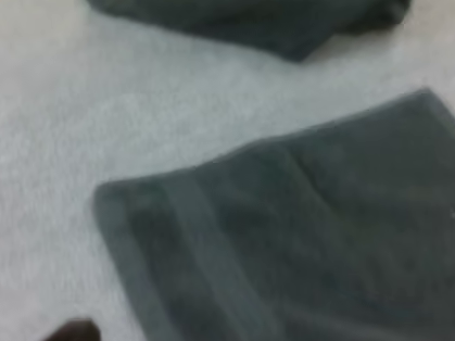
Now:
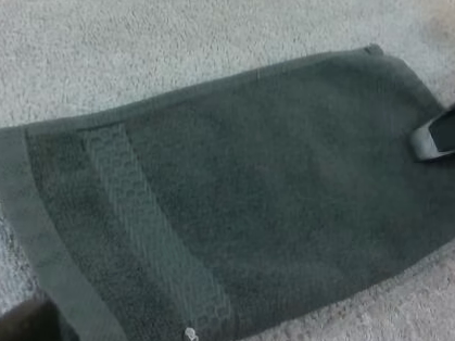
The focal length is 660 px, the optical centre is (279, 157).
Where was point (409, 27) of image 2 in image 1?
out of view
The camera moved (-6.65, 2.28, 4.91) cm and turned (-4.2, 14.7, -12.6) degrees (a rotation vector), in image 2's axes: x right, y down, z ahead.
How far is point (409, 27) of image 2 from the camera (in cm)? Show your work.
In image 1: out of view, so can't triangulate
Depth by eye ≈ 50.1 cm
